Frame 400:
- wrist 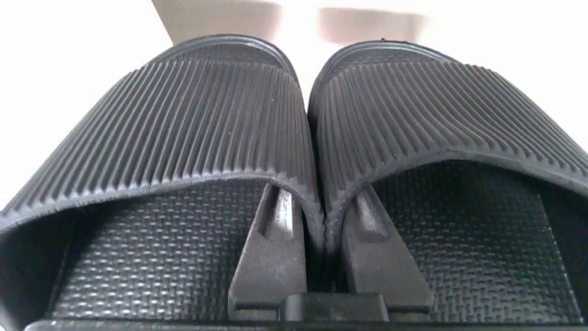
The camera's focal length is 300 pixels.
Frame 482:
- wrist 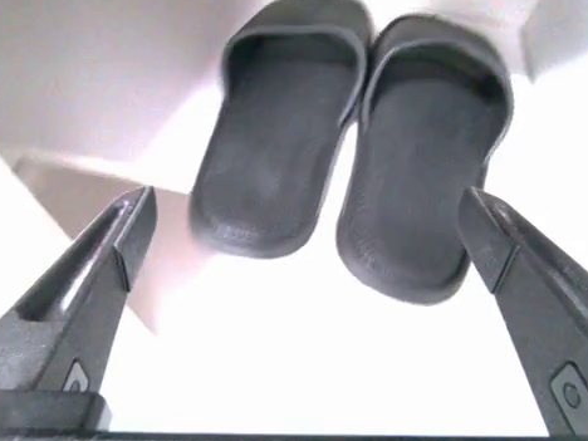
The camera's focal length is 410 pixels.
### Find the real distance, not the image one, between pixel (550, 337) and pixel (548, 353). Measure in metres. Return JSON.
{"answer_m": 0.004}

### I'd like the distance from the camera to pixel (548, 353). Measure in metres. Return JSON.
{"answer_m": 0.091}

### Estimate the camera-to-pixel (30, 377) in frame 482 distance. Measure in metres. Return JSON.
{"answer_m": 0.068}

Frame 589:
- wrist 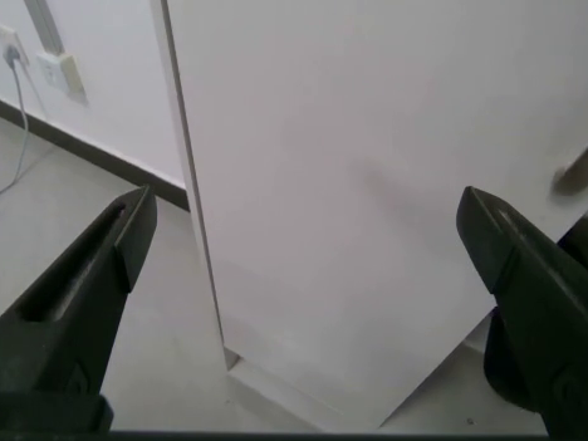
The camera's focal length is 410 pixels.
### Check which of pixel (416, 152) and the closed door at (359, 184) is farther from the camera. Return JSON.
{"answer": "closed door at (359, 184)"}

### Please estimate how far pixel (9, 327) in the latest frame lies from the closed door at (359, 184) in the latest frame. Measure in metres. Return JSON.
{"answer_m": 0.235}

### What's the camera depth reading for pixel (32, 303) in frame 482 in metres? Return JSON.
{"answer_m": 0.082}

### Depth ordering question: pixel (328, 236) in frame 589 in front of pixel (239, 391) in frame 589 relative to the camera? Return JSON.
{"answer": true}

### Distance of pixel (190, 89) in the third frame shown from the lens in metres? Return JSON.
{"answer_m": 0.295}

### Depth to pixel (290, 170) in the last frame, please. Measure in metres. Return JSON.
{"answer_m": 0.306}

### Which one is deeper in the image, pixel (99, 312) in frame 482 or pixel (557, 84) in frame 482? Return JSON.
{"answer": "pixel (557, 84) in frame 482"}

